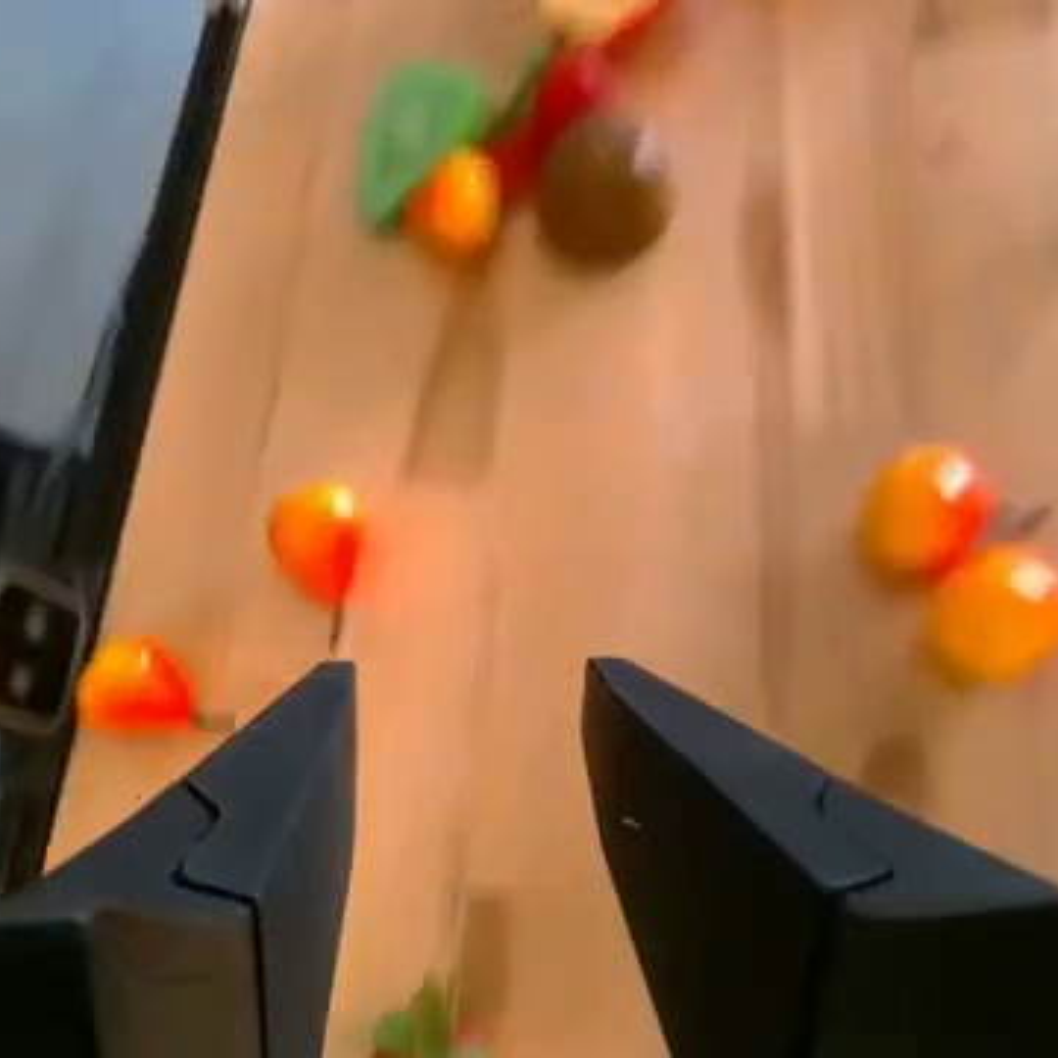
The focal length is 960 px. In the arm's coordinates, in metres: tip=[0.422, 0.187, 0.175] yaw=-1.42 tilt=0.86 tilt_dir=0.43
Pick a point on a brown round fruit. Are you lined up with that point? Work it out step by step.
Brown round fruit: at (601, 177)
Going straight down, the gripper lands at: (634, 867)
Gap right in the image ~ 0.015 m (as if seen from straight overhead; perspective puts the point's pixel left of the landing spot)
Gap up in the image ~ 0.213 m
Image right, in the arm's axes = (cos(yaw), sin(yaw)) = (cos(-1.42), sin(-1.42)) = (0.150, -0.989)
Image up, in the arm's axes = (-sin(yaw), cos(yaw)) = (0.989, 0.150)
Move = gap right * image right + gap up * image up = 0.015 * (0.150, -0.989) + 0.213 * (0.989, 0.150) = (0.213, 0.017) m
Goal = tip + move = (0.422, 0.187) + (0.213, 0.017) = (0.635, 0.204) m
Distance to move = sqrt(0.213**2 + 0.017**2) = 0.214 m
Lined up (within 0.02 m)? 0.214 >= 0.02, so no
